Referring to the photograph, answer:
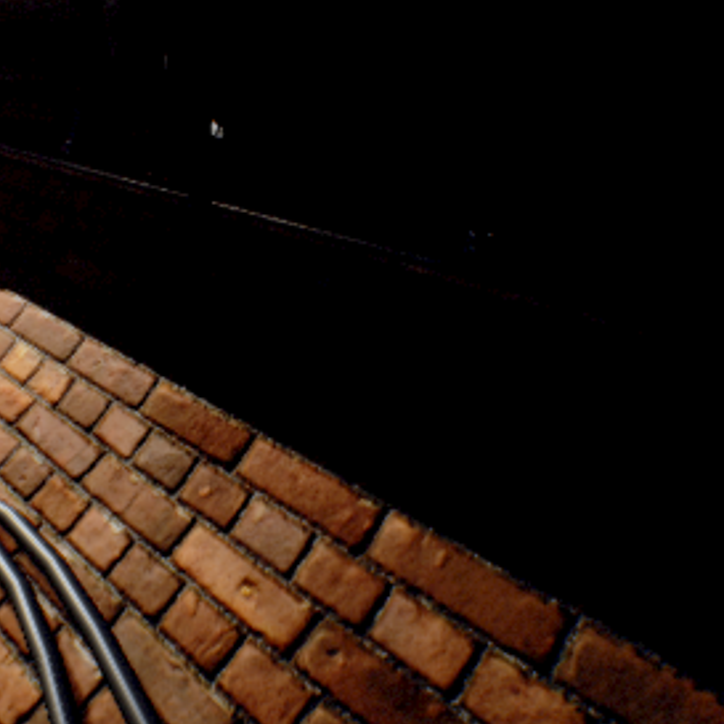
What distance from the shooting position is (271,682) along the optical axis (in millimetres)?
1274

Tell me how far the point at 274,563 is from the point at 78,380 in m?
0.74

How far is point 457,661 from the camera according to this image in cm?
120

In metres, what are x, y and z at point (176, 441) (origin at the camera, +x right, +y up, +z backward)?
(-0.37, -0.15, -1.63)

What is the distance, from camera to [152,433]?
1671 mm

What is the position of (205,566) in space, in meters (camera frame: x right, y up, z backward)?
(-0.27, -0.34, -1.44)

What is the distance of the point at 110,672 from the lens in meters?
1.30

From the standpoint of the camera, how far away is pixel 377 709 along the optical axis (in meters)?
1.20

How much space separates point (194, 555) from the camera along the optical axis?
4.79 feet

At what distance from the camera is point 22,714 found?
136 cm

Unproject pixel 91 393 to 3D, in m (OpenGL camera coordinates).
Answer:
(-0.61, -0.07, -1.82)

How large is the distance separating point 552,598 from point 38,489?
3.42ft

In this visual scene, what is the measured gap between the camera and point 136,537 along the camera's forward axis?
1531mm

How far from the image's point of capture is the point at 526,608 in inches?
47.3
